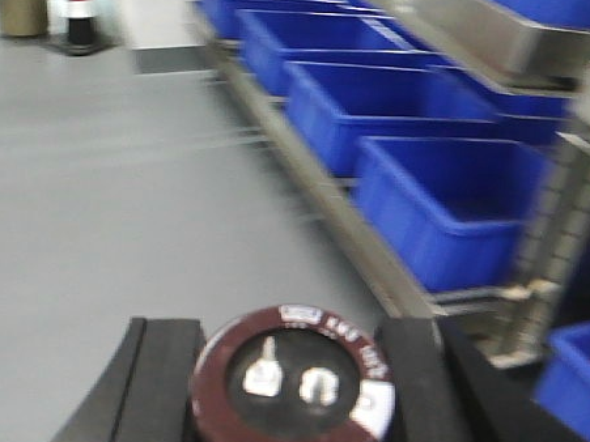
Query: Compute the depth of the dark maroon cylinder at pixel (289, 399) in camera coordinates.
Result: 0.10m
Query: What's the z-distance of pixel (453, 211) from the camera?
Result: 1.57m
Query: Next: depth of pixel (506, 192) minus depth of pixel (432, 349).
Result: 1.48m
